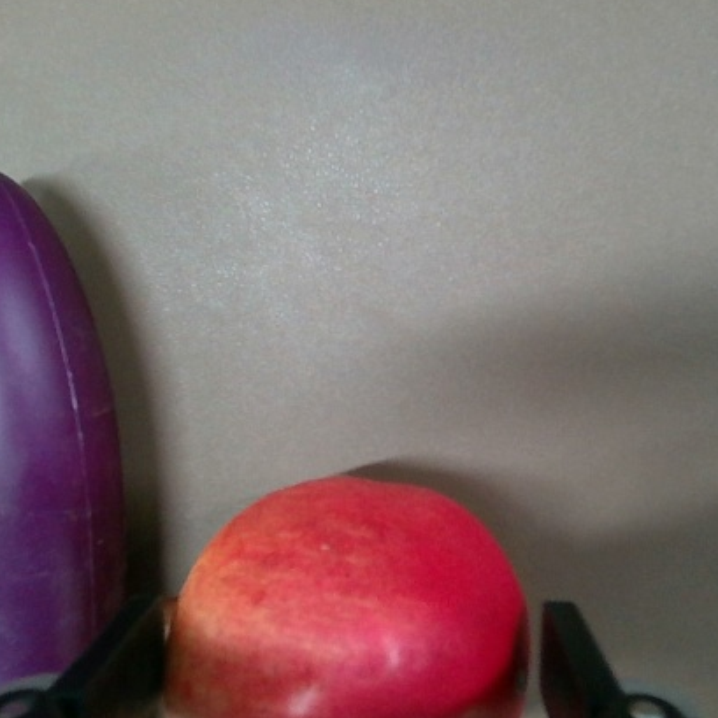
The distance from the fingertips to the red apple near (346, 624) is 0.04 metres.
